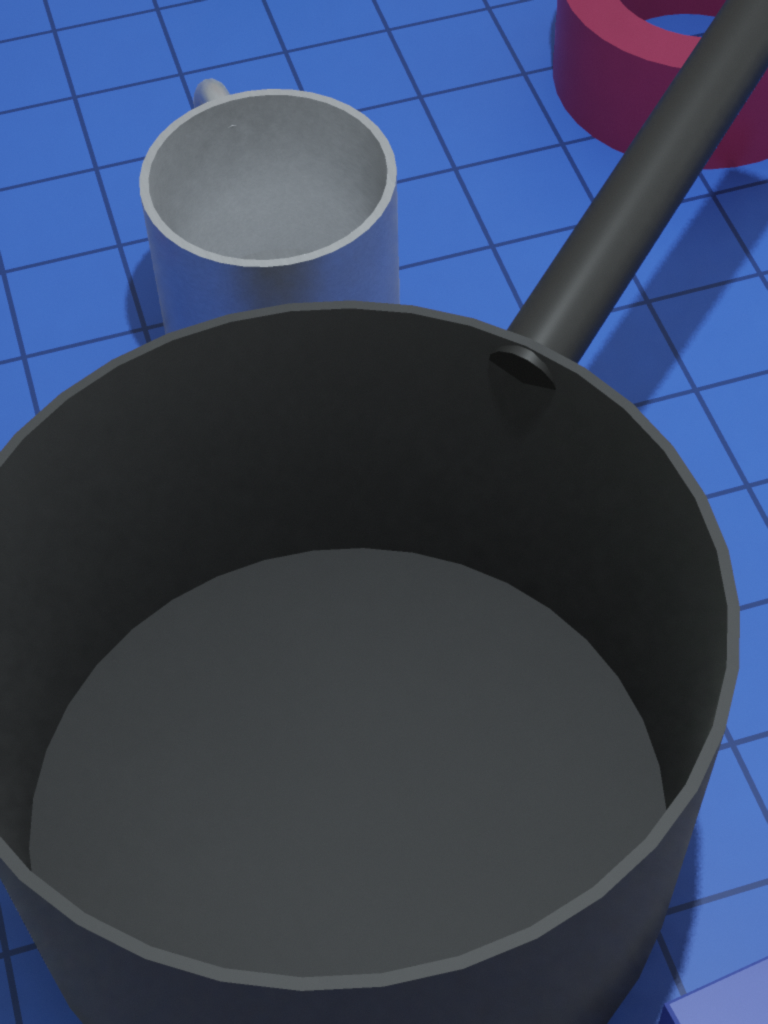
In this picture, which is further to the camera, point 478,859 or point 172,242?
point 172,242

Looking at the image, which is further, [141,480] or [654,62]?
[654,62]

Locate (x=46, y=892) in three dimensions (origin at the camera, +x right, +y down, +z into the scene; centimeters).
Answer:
(-7.4, 8.4, 39.1)

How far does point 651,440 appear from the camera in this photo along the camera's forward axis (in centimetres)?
46.4

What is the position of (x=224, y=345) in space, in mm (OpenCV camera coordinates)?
(-45, -47, 497)

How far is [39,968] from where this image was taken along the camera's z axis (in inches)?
19.74

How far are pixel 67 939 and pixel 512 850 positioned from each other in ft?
0.508

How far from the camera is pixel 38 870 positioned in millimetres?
515

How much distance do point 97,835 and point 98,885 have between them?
16mm

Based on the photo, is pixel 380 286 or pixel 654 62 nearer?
pixel 380 286

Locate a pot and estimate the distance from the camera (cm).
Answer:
(370,646), 55.8 cm

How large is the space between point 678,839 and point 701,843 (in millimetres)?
107

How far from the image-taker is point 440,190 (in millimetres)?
686

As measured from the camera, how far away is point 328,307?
494 mm

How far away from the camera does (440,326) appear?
0.492m

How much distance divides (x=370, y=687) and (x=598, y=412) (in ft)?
0.405

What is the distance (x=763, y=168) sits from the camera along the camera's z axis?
689 mm

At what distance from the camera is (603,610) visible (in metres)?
0.537
